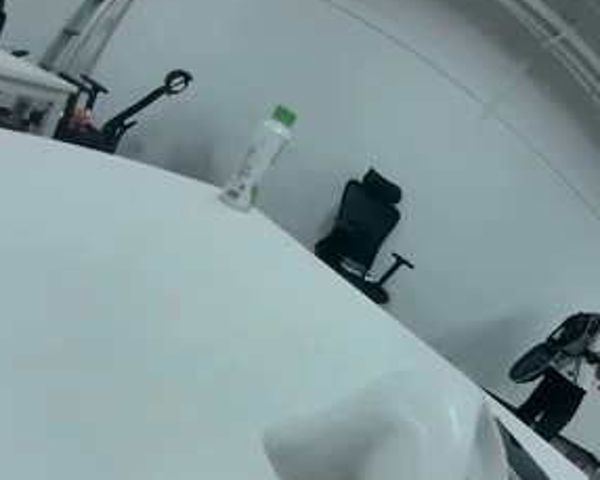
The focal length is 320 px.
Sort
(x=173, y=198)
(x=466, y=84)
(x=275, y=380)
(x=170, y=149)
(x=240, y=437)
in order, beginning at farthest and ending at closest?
(x=170, y=149) > (x=466, y=84) > (x=173, y=198) > (x=275, y=380) > (x=240, y=437)

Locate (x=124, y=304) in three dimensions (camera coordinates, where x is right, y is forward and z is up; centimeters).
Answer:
(-12.2, 22.0, -3.7)

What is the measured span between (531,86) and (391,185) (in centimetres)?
150.8

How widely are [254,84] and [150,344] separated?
109.78 inches

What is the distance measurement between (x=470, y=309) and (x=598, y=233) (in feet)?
4.905

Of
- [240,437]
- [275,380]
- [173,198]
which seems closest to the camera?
[240,437]

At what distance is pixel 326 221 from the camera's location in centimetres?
266.4

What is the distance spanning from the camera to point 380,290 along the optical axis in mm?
2218

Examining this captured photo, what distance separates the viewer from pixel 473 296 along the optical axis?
8.151ft

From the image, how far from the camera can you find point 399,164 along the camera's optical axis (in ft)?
8.244

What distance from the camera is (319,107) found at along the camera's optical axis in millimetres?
2585

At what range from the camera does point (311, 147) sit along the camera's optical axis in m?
2.624

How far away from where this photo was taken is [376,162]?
100.29 inches

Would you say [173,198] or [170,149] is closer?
[173,198]

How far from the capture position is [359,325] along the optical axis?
40.6cm

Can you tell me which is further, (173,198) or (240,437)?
(173,198)

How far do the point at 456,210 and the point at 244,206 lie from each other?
2271mm

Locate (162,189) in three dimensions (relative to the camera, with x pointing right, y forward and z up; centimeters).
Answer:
(-20.5, 50.9, 8.0)

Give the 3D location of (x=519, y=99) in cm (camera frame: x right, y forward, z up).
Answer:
(166.8, 228.0, 130.8)

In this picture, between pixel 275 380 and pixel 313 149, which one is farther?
pixel 313 149

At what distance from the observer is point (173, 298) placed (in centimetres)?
25.8

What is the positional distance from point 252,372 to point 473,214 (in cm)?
265.7

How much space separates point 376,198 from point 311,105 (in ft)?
2.899
